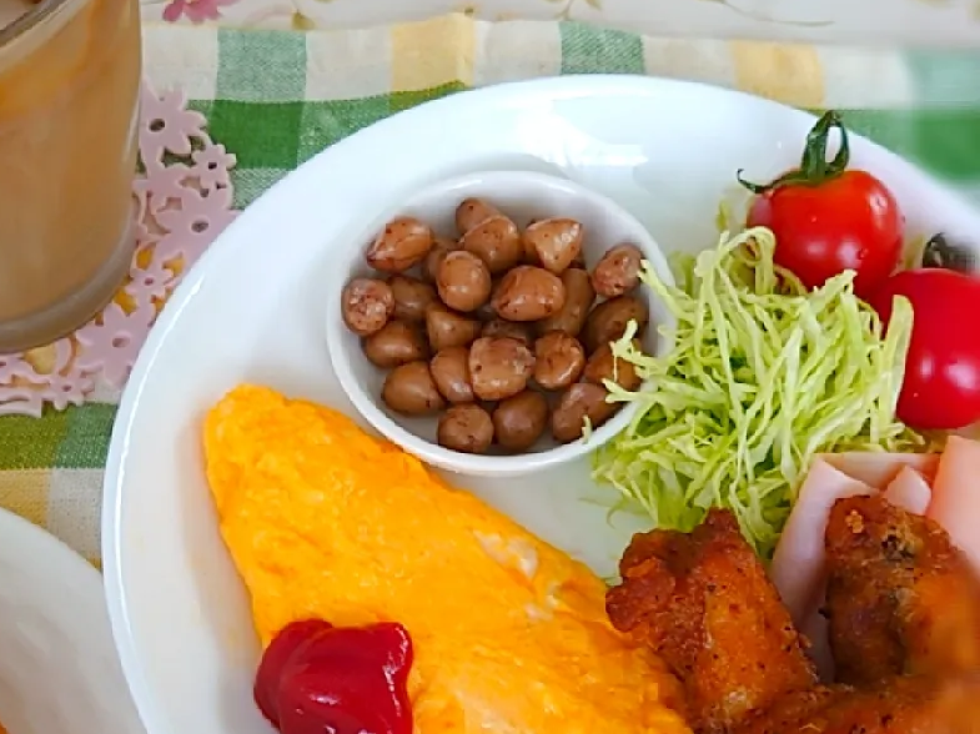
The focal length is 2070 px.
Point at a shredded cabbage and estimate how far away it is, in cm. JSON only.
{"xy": [753, 388], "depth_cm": 46.8}
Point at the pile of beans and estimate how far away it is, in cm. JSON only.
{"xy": [496, 326], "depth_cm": 47.1}
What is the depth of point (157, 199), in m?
0.51
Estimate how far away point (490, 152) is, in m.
0.49
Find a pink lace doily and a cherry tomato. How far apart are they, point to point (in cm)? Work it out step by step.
Pink lace doily: pixel (76, 357), depth ≈ 48.8 cm
Cherry tomato: pixel (830, 217), depth ≈ 46.3 cm
Offset in the image plane ≈ 17.5 cm
Depth offset = 48.8 - 46.3 = 2.5 cm
Distance = sqrt(offset in the image plane^2 + depth offset^2) = sqrt(17.5^2 + 2.5^2) = 17.7 cm
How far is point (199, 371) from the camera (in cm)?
46.6
